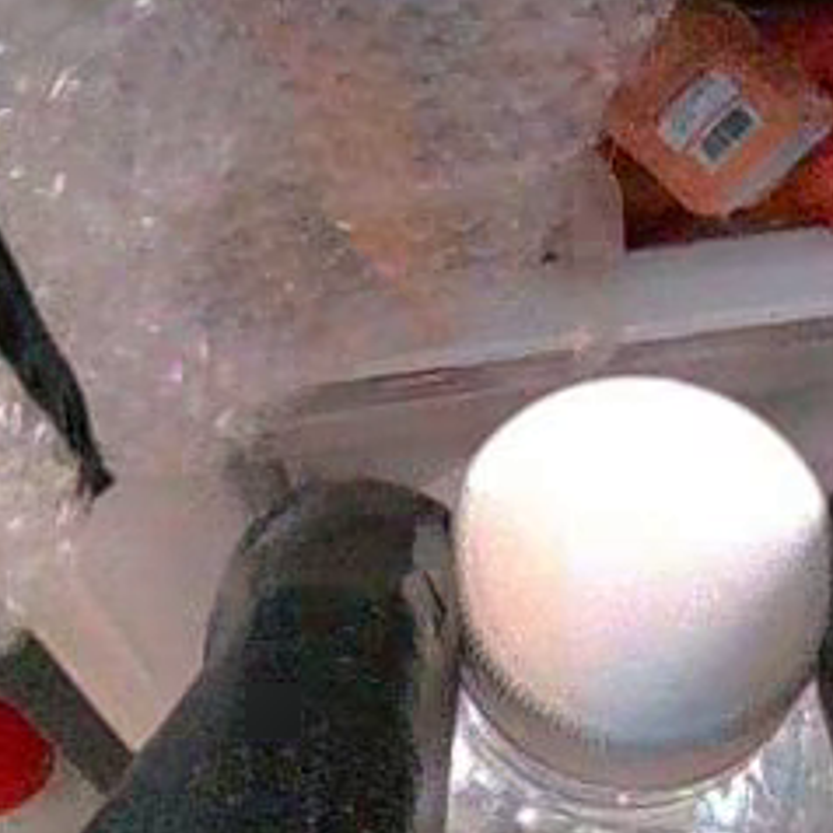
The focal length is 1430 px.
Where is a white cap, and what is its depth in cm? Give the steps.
Pixel: (638, 519)
Edge pixels: (642, 379), (642, 789)
Size in the image = 789 - 379 = 410 px
Actual size ≈ 2.8 cm
Depth = focal length * actual size / size in the image = 1430 * 2.8 / 410 = 9.8 cm
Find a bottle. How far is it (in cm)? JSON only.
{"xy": [645, 775], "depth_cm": 9.4}
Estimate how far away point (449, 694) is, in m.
0.085
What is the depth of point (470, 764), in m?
0.111
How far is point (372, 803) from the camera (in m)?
0.065
